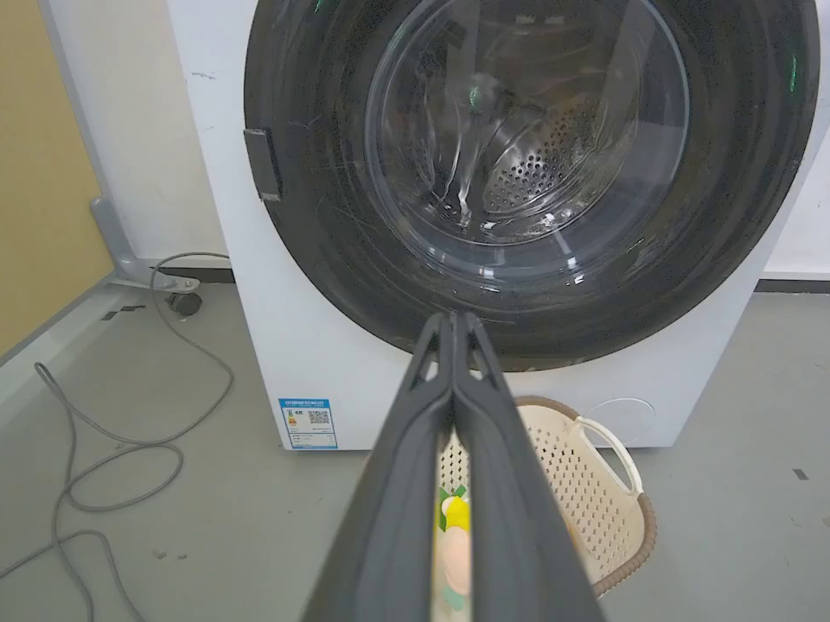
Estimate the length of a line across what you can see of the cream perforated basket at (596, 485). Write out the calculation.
Physical size ≈ 21.3 cm
Endpoints: (562, 404), (632, 572)
Apparent size = √((632 − 562)² + (572 − 404)²) = 182 px
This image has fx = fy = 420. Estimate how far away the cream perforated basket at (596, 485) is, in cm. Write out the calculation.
Depth = focal length × physical size / apparent size = 420 × 21.3 / 182 = 49.2 cm
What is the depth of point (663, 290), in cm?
45.2
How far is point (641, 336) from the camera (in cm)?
48.0
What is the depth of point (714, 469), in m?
0.680
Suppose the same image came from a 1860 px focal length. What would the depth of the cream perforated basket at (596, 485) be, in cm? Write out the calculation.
Depth = focal length × physical size / apparent size = 1860 × 21.3 / 182 = 217.7 cm
